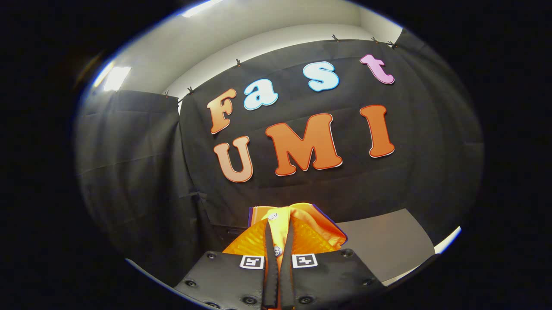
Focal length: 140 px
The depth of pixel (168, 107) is 96.4 centimeters.
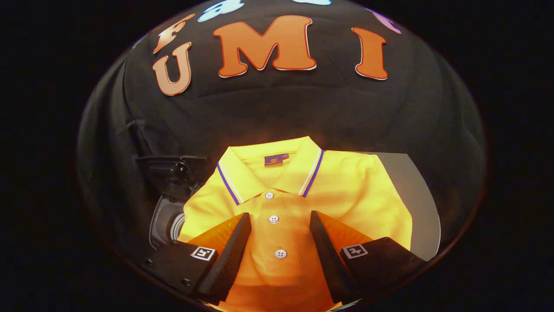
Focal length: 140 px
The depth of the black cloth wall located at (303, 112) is 56.6 centimeters.
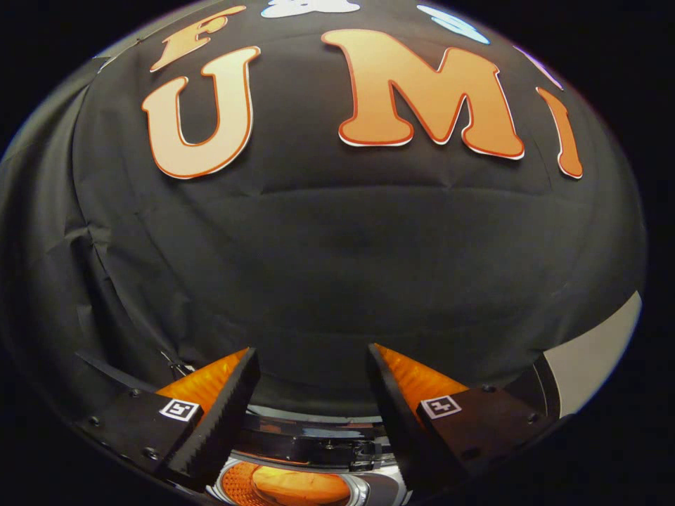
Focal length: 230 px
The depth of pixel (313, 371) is 60.3 centimeters.
